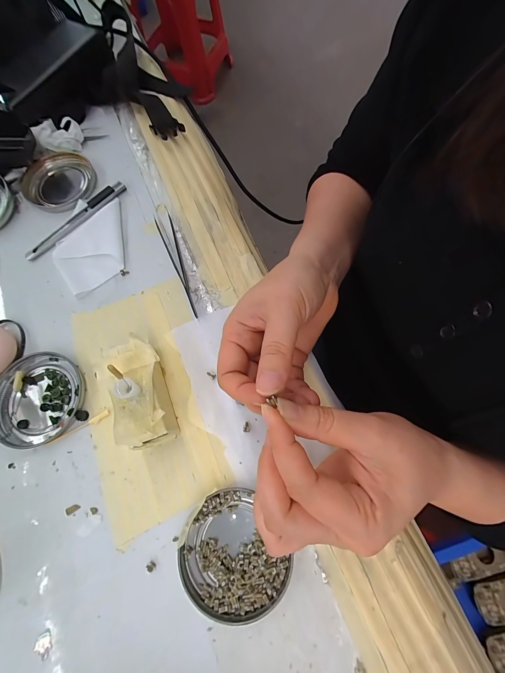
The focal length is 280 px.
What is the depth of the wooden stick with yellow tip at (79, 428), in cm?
23.4
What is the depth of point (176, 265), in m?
0.279
